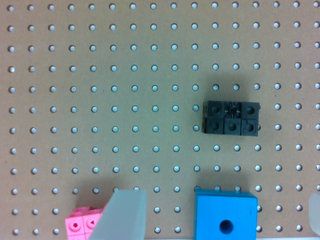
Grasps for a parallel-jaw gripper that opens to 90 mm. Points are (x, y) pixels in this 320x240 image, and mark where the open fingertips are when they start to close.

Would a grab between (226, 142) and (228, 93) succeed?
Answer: Yes

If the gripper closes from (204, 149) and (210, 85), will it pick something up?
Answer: Yes

